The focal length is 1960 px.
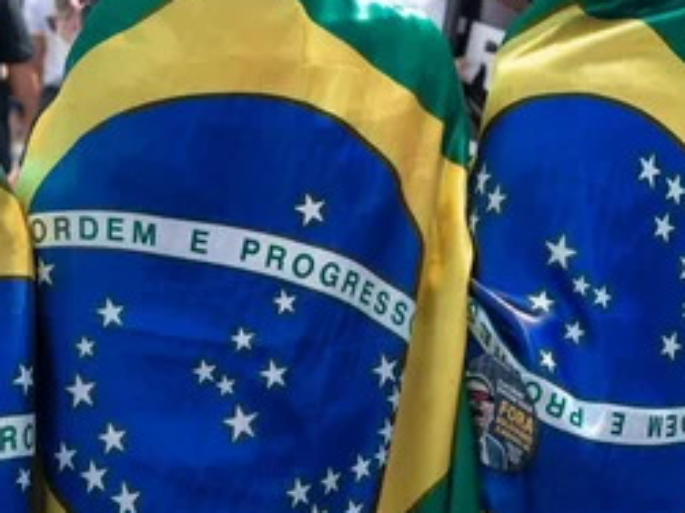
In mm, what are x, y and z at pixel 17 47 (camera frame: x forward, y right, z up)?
(6221, -1039, 669)

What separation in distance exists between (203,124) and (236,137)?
4 centimetres

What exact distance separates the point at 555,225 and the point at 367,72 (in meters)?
0.33

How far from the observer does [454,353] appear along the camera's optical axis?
2.55m

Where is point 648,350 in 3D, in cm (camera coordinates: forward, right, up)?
(261, 40, -12)

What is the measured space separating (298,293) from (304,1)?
0.37 metres

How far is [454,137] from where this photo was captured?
258cm

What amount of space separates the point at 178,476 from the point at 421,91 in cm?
58

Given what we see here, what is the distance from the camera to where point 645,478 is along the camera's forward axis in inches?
103

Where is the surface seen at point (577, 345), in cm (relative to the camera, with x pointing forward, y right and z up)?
(260, 31, -12)

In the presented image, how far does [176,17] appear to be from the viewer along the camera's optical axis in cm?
246

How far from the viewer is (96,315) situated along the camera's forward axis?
243 centimetres

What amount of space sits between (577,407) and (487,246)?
24 centimetres

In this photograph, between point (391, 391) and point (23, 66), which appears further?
point (23, 66)

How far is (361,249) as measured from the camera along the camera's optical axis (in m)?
2.46

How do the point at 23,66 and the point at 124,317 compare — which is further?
the point at 23,66

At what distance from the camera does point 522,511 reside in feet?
8.58

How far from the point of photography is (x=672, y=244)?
2.62 metres

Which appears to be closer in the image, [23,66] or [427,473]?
[427,473]

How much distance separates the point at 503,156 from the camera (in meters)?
2.63

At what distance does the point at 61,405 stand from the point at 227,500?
0.24 m
